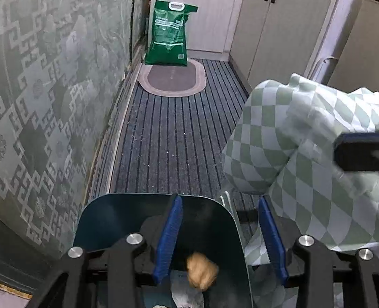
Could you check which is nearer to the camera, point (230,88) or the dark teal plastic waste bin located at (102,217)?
The dark teal plastic waste bin located at (102,217)

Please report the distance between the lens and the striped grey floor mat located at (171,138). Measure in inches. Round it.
31 inches

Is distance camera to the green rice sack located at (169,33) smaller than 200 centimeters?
Yes

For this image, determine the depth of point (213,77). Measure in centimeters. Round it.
119 centimeters

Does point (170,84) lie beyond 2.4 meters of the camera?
No

